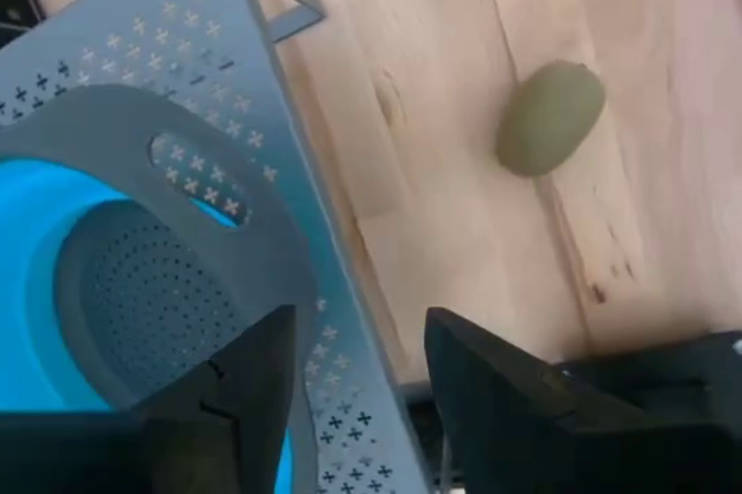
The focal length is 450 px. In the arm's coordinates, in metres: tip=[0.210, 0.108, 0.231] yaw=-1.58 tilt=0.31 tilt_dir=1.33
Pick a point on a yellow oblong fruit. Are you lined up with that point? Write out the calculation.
Yellow oblong fruit: pixel (555, 108)
Spot straight below the gripper: (440, 180)
Error right in the image ≈ 0.065 m
Error up in the image ≈ 0.052 m
Image right, in the arm's axes = (cos(yaw), sin(yaw)) = (cos(-1.58), sin(-1.58)) = (-0.009, -1.000)
Image up, in the arm's axes = (-sin(yaw), cos(yaw)) = (1.000, -0.009)
Move = error right × image right + error up × image up = 0.065 × (-0.009, -1.000) + 0.052 × (1.000, -0.009) = (0.051, -0.065) m
Target = tip + move = (0.210, 0.108) + (0.051, -0.065) = (0.261, 0.043) m
Length of the move = √(0.051² + (-0.065)²) = 0.083 m
Lined up (within 0.02 m)? 0.083 ≥ 0.02, so no
